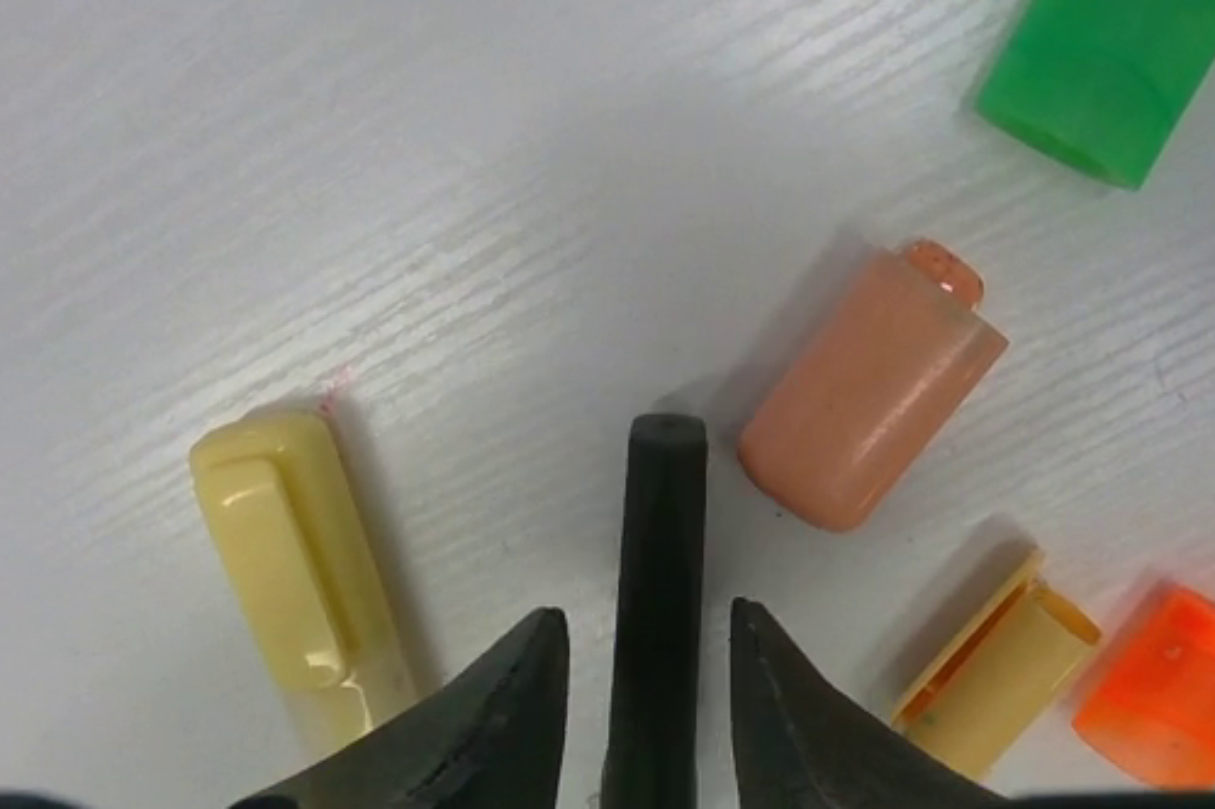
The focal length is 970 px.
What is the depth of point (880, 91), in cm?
14.2
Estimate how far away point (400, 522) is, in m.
0.168
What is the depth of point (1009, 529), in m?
0.164
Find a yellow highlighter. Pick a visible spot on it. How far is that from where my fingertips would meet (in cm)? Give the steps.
Where the fingertips would meet: at (647, 628), depth ≈ 14.9 cm
Yellow highlighter: at (273, 491), depth ≈ 15.1 cm
Forward = object depth - fingertip depth = 15.1 - 14.9 = 0.2 cm
Right of the fingertips ≈ -5.9 cm
Down from the fingertips ≈ -2.1 cm
Total distance = √(forward² + right² + down²) = √(0.2² + (-5.9)² + (-2.1)²) = 6.3 cm
